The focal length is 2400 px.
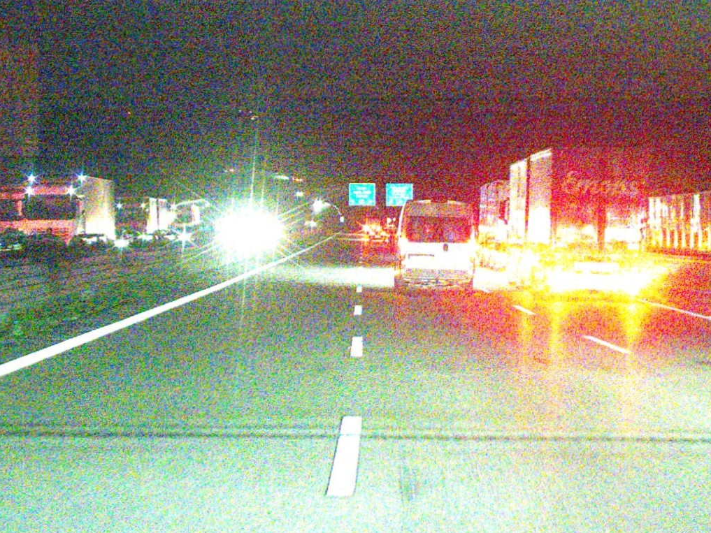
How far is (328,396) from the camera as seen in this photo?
22.1m

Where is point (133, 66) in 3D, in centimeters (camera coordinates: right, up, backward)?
(-332, 298, -3602)

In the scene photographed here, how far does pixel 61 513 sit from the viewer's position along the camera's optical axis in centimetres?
1282

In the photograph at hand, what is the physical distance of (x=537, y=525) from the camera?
12257mm

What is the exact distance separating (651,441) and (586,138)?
4412 cm

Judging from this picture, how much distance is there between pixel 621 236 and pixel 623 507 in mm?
48450

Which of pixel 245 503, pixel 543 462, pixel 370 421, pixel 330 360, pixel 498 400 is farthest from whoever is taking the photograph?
pixel 330 360

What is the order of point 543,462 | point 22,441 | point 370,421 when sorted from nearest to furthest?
point 543,462, point 22,441, point 370,421

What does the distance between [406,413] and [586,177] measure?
137 feet

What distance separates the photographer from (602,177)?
61160 millimetres

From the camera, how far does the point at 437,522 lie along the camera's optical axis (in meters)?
12.3

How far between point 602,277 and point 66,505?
48898mm

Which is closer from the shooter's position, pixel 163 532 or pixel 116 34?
pixel 163 532

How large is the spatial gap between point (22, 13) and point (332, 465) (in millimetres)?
28612

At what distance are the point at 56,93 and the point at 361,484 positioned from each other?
29.4 meters

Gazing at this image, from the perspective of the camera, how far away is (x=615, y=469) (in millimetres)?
15141

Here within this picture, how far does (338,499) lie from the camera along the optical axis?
1336 cm

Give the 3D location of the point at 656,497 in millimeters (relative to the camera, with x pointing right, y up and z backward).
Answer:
(1711, -1307, -13552)

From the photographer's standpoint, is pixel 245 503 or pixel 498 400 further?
pixel 498 400

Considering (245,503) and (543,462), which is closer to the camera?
(245,503)

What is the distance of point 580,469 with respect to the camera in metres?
15.1

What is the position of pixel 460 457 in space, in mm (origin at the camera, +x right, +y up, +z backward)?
(699, -1268, -15993)

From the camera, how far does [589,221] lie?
61.2 metres
